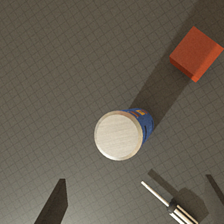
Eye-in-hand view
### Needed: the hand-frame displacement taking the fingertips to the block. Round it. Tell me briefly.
8 cm to the right, 7 cm up and 20 cm forward.

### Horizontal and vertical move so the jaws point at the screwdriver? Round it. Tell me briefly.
Shift it 6 cm to the right and 15 cm down.

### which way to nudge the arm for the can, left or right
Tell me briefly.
Going by the photo, left.

